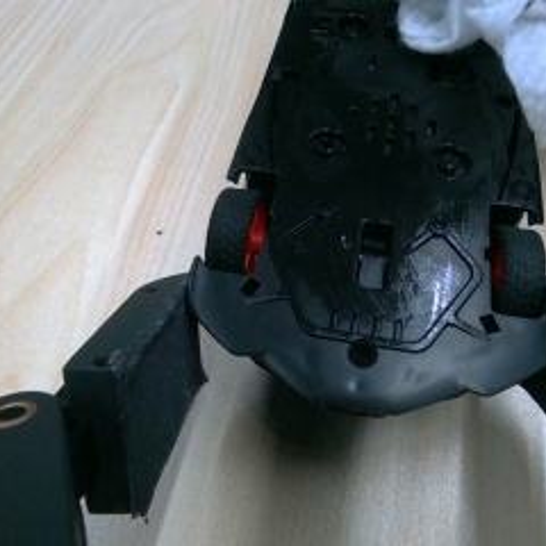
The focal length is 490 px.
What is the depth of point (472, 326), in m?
0.08
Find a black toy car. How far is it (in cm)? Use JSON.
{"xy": [369, 276], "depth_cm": 8.2}
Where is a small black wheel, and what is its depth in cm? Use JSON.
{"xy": [517, 255], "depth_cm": 8.2}
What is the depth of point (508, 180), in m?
0.09
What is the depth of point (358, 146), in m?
0.09
